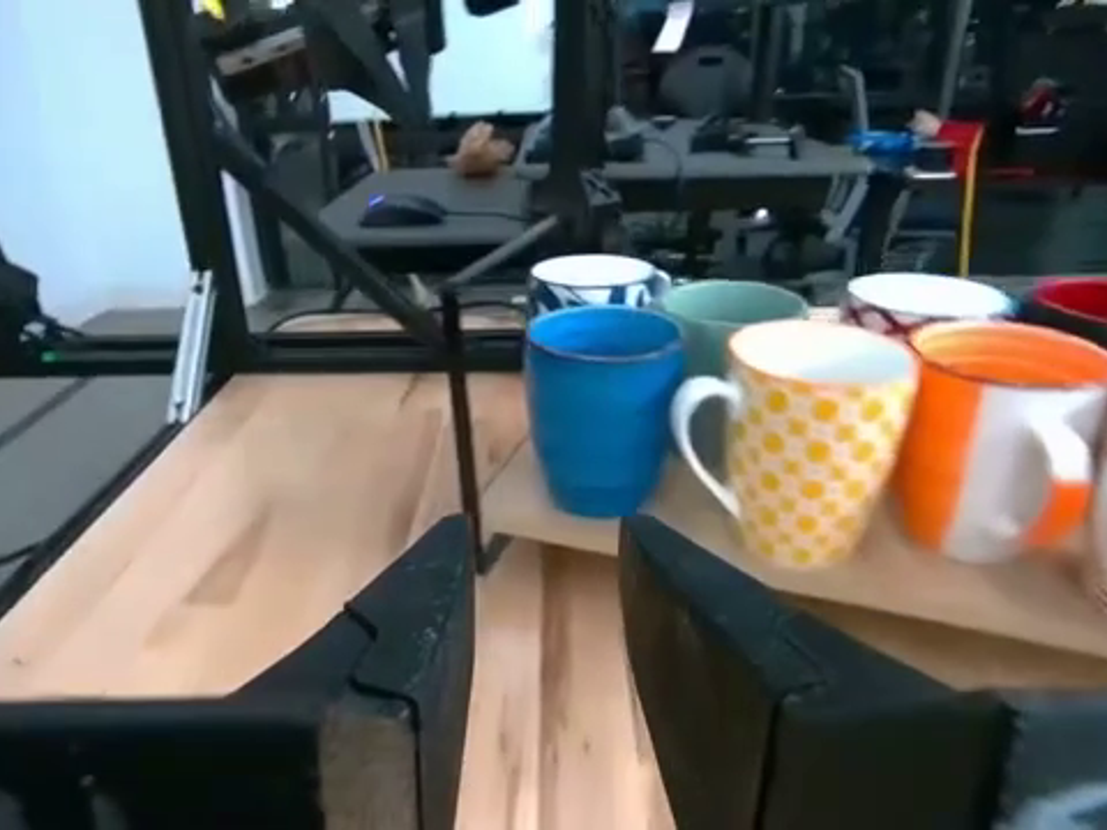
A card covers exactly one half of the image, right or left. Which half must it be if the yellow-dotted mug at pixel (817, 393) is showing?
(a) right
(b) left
b
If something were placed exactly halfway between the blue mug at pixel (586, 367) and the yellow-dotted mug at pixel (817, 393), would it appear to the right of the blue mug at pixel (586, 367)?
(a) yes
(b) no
a
